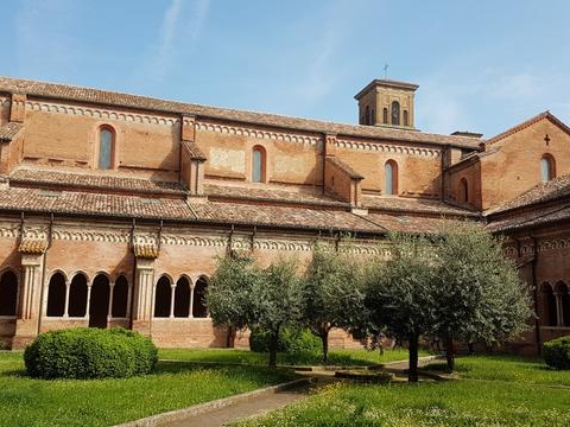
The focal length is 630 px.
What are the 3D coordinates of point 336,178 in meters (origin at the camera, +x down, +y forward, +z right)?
(-1.96, 35.02, 2.90)

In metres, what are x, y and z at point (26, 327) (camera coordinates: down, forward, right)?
(4.40, 24.16, -9.90)

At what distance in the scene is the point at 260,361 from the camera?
21.8m

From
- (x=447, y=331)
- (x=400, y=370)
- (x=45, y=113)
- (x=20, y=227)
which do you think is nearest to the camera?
(x=447, y=331)

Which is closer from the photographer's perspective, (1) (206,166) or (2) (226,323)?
(2) (226,323)

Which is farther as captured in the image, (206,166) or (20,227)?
(206,166)

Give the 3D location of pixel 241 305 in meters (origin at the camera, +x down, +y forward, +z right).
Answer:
(2.79, 18.96, -1.31)

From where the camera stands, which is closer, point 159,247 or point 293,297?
point 293,297

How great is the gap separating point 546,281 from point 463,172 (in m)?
12.4

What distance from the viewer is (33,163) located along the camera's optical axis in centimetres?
3116

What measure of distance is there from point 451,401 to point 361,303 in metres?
5.26

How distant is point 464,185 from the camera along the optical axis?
37662 millimetres

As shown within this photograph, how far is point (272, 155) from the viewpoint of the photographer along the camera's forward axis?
35549mm

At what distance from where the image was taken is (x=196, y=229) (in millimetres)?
27383

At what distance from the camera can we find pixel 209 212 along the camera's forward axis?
93.7 feet

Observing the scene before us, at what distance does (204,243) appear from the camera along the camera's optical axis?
1084 inches

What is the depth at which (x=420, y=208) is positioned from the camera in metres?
35.3

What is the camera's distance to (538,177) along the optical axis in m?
36.8

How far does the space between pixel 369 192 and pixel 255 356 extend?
17.0 metres

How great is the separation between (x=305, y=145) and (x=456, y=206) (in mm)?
9713

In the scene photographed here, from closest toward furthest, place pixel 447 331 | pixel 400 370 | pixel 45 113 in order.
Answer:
pixel 447 331 < pixel 400 370 < pixel 45 113

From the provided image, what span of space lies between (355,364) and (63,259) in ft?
41.2

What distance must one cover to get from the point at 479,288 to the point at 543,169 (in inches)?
905
